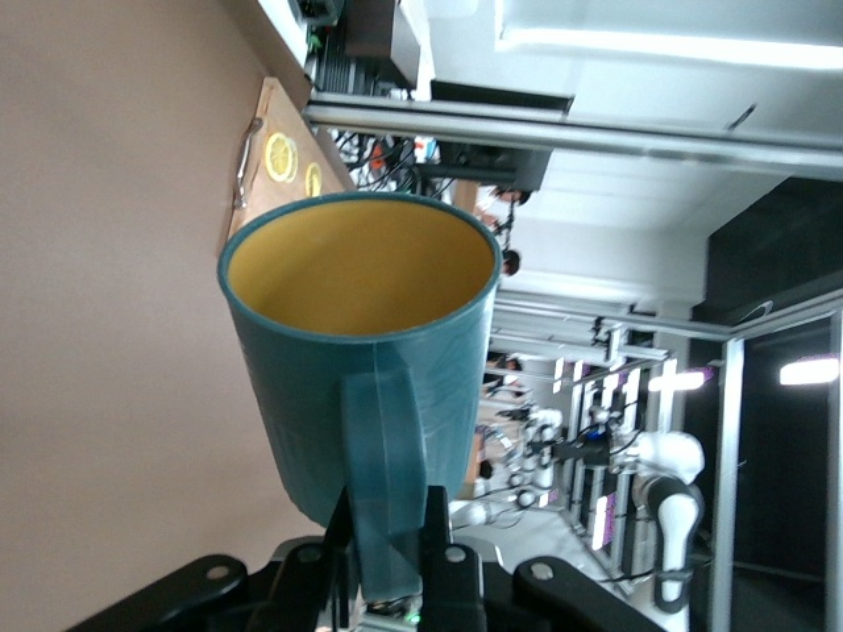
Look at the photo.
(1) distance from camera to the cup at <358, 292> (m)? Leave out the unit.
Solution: 0.18
